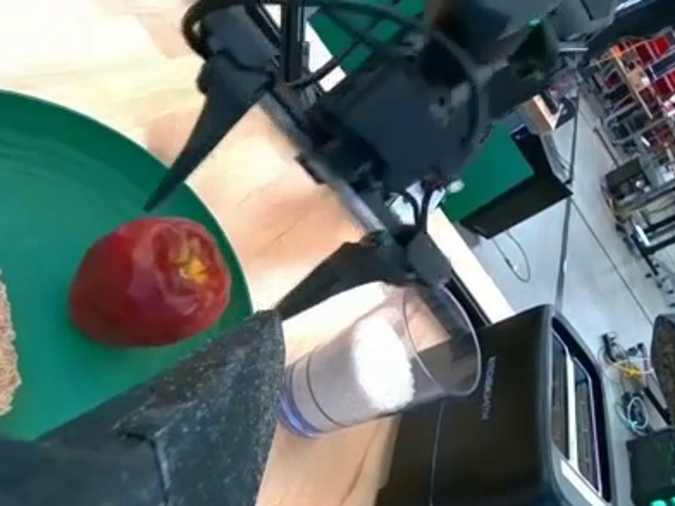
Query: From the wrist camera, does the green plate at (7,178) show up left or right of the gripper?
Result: left
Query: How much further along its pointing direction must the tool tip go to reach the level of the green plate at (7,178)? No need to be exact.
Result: 9 inches
